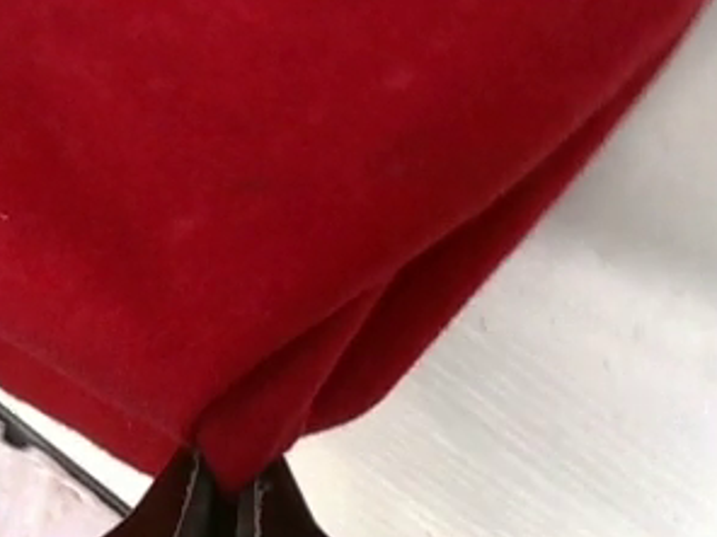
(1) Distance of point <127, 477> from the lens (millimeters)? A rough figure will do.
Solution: 305
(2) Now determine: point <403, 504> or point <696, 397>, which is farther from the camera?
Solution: point <403, 504>
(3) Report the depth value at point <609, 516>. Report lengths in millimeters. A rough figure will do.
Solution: 232
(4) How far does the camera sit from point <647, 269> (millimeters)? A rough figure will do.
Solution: 208
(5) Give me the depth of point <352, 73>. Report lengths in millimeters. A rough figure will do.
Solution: 204
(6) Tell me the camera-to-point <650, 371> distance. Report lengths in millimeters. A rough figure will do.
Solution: 215
